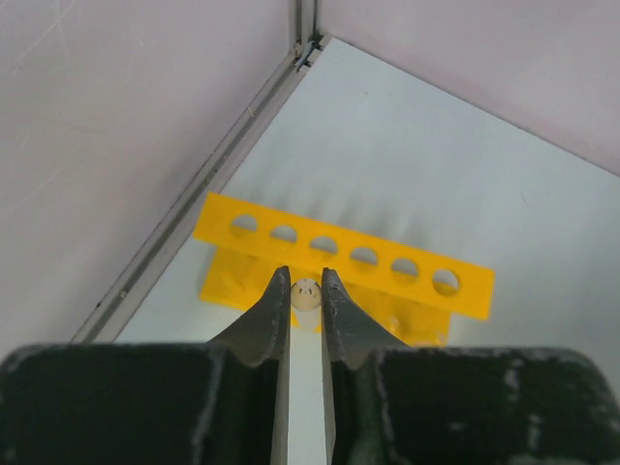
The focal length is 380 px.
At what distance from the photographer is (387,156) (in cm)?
40.9

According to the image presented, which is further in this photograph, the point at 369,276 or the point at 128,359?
the point at 369,276

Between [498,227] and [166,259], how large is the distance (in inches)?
13.31

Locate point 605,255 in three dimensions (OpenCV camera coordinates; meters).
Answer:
(0.301, 0.020, 0.385)

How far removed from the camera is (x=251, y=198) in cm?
38.9

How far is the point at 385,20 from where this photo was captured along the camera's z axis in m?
0.42

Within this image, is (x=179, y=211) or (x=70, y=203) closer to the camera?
(x=70, y=203)

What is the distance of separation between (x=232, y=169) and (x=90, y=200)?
14.3 centimetres

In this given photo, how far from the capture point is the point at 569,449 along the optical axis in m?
0.03

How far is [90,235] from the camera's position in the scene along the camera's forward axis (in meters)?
0.32

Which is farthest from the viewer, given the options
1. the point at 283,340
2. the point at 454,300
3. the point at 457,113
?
the point at 457,113

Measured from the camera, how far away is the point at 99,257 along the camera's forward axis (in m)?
0.35

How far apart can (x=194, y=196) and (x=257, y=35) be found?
0.18m

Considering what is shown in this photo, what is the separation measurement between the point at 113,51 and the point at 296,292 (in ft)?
0.74

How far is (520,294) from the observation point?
37.0cm

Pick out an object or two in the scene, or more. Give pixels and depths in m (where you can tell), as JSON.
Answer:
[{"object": "rack", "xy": [368, 260], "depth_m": 0.290}, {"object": "short clear tube", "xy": [306, 294]}]

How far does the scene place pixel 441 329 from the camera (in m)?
0.34

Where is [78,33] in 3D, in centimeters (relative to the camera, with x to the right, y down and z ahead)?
(-13.6, -11.7, 21.8)
